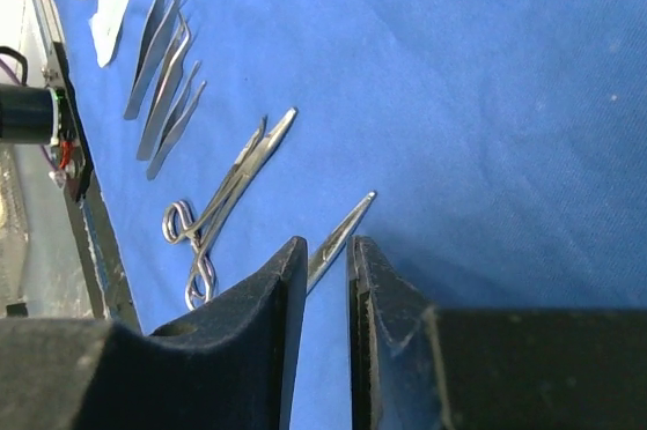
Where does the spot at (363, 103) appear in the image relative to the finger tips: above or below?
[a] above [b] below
[a]
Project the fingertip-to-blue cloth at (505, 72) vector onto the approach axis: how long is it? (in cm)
2.3 centimetres
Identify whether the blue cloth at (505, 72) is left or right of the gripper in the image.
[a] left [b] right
[b]
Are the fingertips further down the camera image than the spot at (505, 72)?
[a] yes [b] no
[a]
